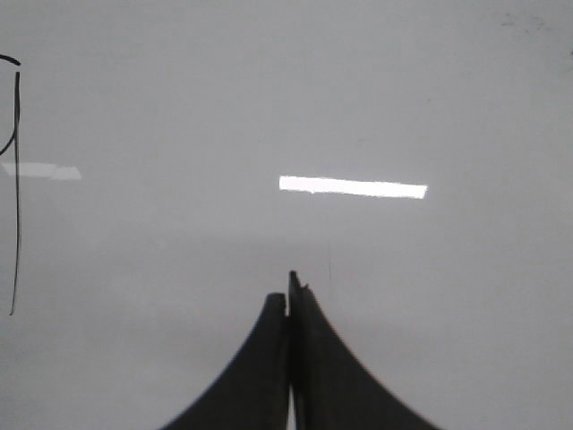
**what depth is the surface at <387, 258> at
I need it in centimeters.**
I'd say 31.6cm.

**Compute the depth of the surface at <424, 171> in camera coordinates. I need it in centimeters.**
The depth is 31.7cm.

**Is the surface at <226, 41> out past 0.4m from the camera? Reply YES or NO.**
NO

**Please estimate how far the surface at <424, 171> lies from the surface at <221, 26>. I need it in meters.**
Just about 0.183m.

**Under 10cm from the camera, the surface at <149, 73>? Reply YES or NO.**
NO

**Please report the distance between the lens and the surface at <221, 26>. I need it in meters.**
Its depth is about 0.330m.

